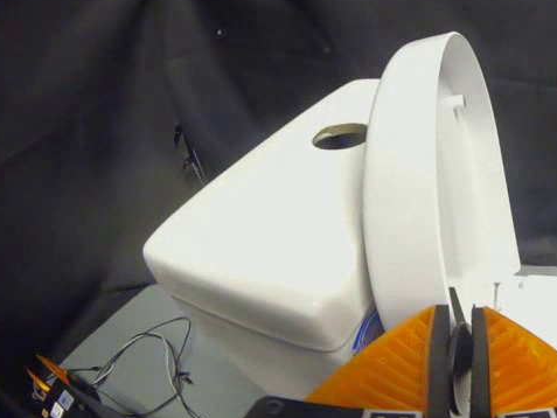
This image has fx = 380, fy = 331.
measured depth of the spot at (x=556, y=100) (inches): 26.2
the spot at (x=391, y=16) camera depth (inches): 28.3
closer: the spot at (x=554, y=126) or the spot at (x=533, y=217): spot at (x=554, y=126)
